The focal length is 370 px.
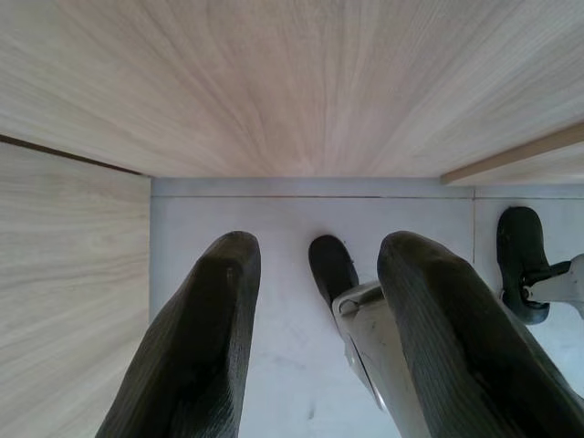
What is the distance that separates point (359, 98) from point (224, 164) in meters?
0.316

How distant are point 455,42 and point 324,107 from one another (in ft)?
0.368

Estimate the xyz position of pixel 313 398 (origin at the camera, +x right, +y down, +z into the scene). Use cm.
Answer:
(3.3, 33.0, 67.5)

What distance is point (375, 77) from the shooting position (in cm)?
20.8

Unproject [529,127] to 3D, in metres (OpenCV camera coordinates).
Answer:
(0.191, -0.074, 0.300)

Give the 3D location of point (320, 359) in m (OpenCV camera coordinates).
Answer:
(0.046, 0.256, 0.672)

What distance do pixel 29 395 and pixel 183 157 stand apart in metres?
0.313

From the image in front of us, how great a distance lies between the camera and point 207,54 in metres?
0.181

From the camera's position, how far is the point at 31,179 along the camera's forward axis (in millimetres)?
393

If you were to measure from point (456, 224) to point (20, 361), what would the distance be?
646 mm

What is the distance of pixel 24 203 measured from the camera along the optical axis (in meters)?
0.384

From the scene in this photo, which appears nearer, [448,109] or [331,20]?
[331,20]

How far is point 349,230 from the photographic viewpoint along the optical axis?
0.662 metres

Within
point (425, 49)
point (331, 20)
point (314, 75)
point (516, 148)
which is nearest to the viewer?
point (331, 20)

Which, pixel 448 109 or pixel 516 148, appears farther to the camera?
pixel 516 148

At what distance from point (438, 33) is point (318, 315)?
0.573 m

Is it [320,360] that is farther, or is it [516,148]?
[320,360]

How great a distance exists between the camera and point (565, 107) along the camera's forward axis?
0.250 m

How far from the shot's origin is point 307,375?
26.56 inches

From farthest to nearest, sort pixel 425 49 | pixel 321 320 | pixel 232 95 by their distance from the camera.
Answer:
1. pixel 321 320
2. pixel 232 95
3. pixel 425 49

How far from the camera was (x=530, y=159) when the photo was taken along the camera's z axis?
14.69 inches

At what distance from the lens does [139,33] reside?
0.160 metres

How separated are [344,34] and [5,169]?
37.0cm
